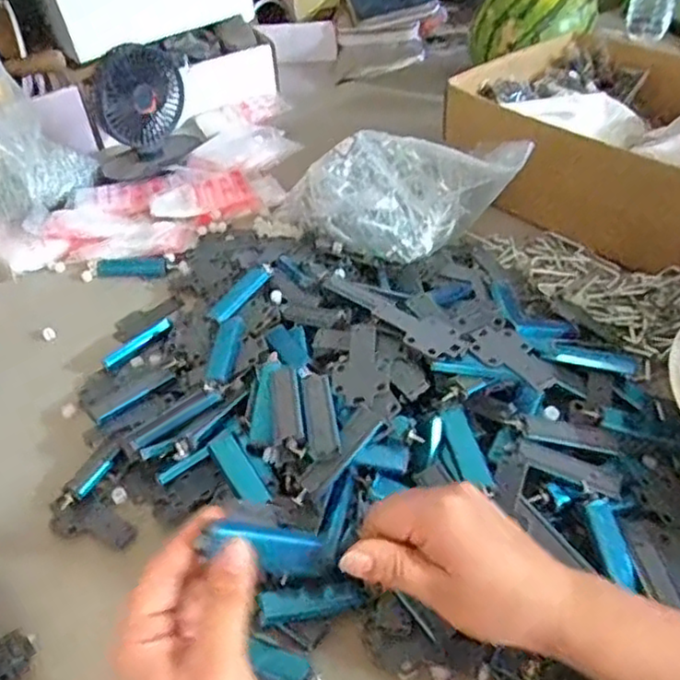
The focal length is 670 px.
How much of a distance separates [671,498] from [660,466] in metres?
0.031

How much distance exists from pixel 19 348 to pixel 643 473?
575mm

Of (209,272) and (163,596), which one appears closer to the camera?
(163,596)

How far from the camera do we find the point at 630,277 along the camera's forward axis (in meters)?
0.661

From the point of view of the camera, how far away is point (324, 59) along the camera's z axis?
3.952 ft

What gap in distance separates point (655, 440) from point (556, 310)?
0.499 feet

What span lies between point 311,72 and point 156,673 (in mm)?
1099

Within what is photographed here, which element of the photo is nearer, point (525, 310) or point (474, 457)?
point (474, 457)

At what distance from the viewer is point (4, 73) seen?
792 millimetres

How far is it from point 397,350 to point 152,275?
1.117 feet

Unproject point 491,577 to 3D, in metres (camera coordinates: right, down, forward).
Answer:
(0.076, 0.119, 0.338)

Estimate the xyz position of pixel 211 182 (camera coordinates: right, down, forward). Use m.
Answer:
(-0.158, -0.193, 0.826)

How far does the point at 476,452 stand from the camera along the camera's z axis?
476mm

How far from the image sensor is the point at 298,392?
50.1 cm

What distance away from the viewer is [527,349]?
0.520 m

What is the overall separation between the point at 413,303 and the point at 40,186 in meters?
0.512

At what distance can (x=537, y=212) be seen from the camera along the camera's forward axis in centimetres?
74.6

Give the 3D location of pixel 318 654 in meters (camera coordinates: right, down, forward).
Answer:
(-0.014, 0.198, 0.423)

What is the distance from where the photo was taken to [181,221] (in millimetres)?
798

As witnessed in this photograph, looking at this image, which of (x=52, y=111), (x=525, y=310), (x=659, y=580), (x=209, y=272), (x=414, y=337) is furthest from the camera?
(x=52, y=111)

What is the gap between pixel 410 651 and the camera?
1.362 feet

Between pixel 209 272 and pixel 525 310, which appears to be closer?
pixel 525 310

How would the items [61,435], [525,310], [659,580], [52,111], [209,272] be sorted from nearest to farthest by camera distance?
[659,580], [61,435], [525,310], [209,272], [52,111]
